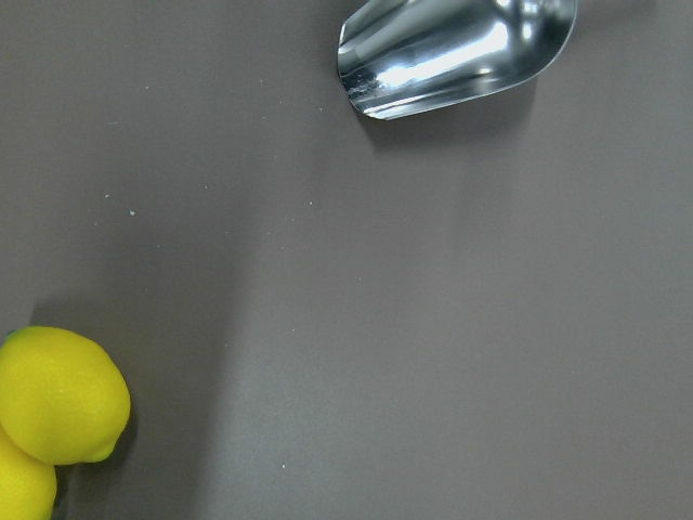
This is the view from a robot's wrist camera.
Along the viewing direction, how far away is the metal scoop seen at 455,53 (inches)? about 12.4 in
What's the z-distance of point 572,415 from the camera (inches)? about 13.8 in
Which is the far one, point 444,496 or point 10,472? point 444,496
Estimate the distance that separates the metal scoop seen at 455,53 and point 572,415. I need it in inches. about 10.1 in
How far away from the viewer does point 384,176 sit (inches)? about 13.3 in
I want to know how far point 25,282 is from the camera. I need it in inches. about 13.0 in
does the camera sit more than 24 in from point 486,21 no
What's the length of the vector from point 486,21 to point 444,496 (inches)? about 12.5 in
